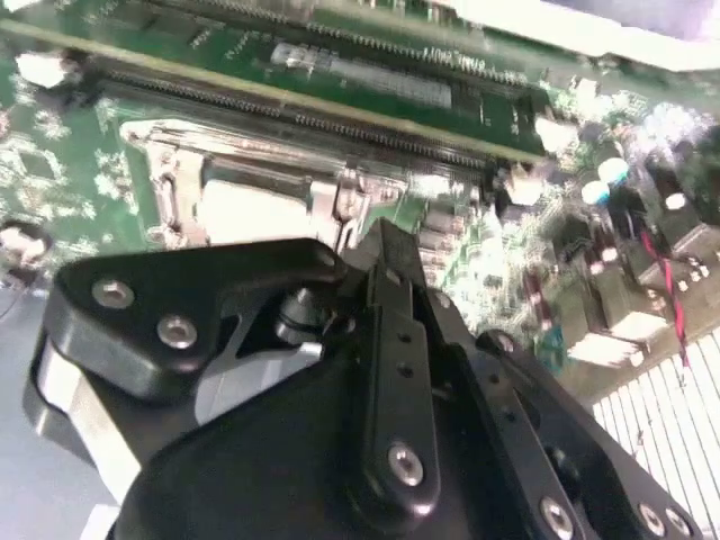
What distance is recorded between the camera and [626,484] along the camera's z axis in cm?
8.0

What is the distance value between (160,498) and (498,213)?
12.8cm

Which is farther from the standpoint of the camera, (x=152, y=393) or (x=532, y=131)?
(x=532, y=131)

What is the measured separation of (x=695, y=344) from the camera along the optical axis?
15.8 centimetres

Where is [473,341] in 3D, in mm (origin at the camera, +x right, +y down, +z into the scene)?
(29, 19, 113)

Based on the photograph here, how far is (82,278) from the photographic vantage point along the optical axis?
0.233 ft

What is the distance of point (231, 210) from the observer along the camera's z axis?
0.579 ft

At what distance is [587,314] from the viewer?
0.596 ft

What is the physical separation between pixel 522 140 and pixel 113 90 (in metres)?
0.129

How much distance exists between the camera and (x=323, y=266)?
0.375 ft

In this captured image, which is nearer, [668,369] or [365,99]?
[365,99]

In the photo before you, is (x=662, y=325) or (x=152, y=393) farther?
(x=662, y=325)

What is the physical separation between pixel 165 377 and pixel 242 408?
0.041 ft

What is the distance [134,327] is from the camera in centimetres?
6.8

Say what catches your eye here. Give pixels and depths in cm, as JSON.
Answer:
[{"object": "socket", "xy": [168, 191], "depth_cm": 17.6}]

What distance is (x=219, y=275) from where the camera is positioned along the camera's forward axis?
8.8cm

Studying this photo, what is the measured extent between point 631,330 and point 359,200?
11.7cm

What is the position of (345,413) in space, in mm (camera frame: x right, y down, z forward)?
(-2, 25, 76)
